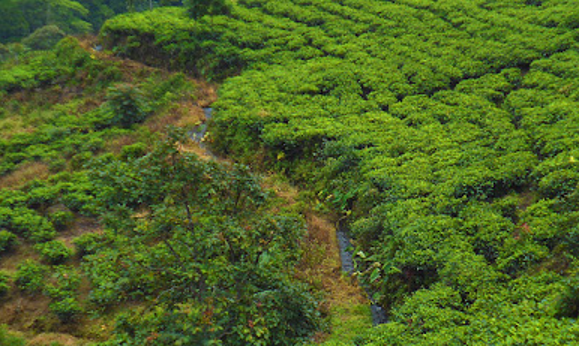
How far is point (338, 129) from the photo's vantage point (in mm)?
18323

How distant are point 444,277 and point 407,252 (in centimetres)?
131

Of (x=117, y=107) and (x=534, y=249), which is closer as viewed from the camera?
(x=534, y=249)

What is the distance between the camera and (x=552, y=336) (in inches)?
247

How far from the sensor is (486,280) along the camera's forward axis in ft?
31.7

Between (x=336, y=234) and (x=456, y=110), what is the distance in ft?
21.8

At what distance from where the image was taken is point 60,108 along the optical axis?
25055 millimetres

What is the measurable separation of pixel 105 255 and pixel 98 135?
46.4ft

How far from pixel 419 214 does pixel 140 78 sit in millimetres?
19438

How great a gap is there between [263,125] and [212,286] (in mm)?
11585

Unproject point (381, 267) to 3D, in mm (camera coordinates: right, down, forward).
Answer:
(2402, 2439, 12562)

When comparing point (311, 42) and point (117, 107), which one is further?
point (311, 42)

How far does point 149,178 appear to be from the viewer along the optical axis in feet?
30.5

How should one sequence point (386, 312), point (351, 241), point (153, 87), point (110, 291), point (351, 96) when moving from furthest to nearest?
point (153, 87) > point (351, 96) > point (351, 241) > point (386, 312) > point (110, 291)

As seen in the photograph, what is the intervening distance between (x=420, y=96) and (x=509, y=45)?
4774mm

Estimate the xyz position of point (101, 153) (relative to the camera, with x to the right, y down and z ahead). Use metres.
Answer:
(-7.53, -0.78, 21.13)

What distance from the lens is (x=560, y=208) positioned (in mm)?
10740

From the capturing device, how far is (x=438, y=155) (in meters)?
15.2

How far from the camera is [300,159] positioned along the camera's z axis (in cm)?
1850

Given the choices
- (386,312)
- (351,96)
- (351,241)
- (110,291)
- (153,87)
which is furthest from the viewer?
(153,87)

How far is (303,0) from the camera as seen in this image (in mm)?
33265

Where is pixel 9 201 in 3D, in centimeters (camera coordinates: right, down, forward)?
(-940, 98, 1806)

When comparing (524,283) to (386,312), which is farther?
(386,312)
